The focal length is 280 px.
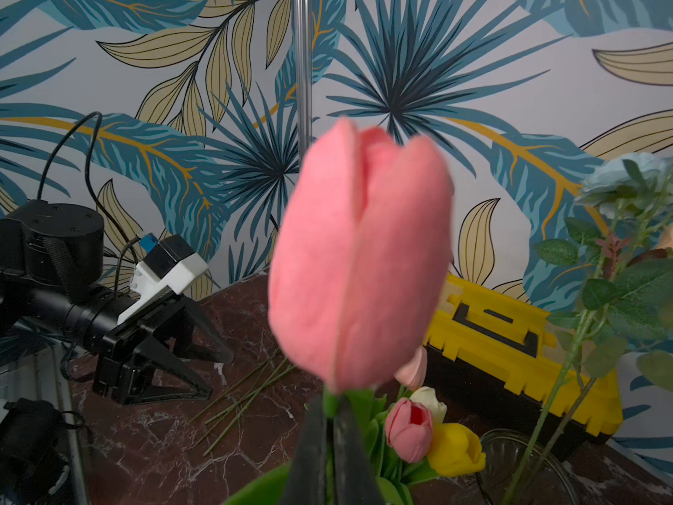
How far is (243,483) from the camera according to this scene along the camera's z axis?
46.0 centimetres

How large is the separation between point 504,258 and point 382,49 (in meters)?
0.511

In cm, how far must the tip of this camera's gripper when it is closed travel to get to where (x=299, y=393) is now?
54.7

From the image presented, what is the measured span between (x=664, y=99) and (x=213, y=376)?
34.26 inches

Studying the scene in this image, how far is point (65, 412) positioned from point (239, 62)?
0.788m

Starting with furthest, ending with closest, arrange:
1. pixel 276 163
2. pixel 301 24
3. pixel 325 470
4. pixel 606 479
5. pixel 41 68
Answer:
1. pixel 276 163
2. pixel 301 24
3. pixel 606 479
4. pixel 41 68
5. pixel 325 470

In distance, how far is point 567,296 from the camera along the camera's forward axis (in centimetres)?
55.4

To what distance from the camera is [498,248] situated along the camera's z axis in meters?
0.613

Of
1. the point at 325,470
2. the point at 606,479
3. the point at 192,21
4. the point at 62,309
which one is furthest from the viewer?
the point at 192,21

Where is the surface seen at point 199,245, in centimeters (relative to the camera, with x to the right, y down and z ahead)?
(-39.5, -1.8, 80.5)

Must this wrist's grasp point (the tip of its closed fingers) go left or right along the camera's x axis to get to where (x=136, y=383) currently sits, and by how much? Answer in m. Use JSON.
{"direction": "left", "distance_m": 0.186}

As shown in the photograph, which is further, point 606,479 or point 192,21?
point 192,21

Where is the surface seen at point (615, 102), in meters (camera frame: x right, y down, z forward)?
(0.415, -0.208, 0.431)

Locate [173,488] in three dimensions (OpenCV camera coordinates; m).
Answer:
(-0.262, 0.352, 0.450)

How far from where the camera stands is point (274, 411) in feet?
1.827

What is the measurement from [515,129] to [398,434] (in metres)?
0.535

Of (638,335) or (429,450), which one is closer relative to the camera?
(429,450)

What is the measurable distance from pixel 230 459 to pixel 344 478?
54.4 cm

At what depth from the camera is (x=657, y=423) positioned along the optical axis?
518 millimetres

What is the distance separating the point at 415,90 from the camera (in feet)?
2.056

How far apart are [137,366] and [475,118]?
0.650 metres

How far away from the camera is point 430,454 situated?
23.9 centimetres

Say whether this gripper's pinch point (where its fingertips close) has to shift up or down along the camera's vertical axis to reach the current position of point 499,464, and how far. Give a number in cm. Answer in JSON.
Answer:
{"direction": "down", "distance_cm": 17.7}

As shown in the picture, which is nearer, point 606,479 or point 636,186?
point 636,186

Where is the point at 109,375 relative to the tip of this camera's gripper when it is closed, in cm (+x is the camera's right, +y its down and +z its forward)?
(-20.8, 5.6, 16.1)

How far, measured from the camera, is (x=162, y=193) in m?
0.682

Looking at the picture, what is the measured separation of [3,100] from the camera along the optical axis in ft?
1.492
